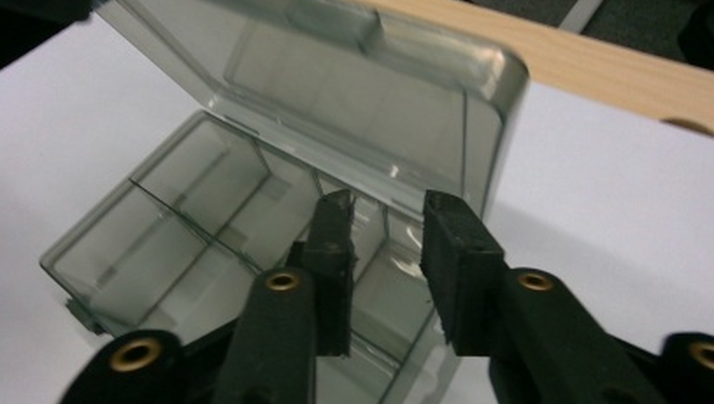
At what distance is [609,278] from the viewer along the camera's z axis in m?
0.21

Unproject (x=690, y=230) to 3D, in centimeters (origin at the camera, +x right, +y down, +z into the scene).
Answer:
(19.2, 1.7, 21.9)

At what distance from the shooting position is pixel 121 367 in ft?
0.18

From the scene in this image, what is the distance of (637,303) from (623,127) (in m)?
0.12

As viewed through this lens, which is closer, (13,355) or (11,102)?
(13,355)

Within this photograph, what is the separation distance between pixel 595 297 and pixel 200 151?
0.26 m

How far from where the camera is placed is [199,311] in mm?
185

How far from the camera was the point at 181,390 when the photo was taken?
61 millimetres

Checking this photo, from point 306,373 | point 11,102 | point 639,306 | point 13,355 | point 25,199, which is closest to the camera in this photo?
point 306,373

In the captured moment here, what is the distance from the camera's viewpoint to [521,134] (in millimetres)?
266

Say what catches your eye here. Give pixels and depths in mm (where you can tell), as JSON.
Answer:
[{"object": "box", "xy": [186, 216], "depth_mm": 218}, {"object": "lid", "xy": [353, 93]}]

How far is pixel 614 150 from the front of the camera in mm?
251

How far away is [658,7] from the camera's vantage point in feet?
4.14

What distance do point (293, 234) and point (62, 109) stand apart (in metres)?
0.26

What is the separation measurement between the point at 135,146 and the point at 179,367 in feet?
0.95

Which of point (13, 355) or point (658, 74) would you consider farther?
point (658, 74)

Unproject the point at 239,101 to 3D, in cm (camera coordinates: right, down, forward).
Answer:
(-7.4, -6.4, 23.9)

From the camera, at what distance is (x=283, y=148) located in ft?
0.74
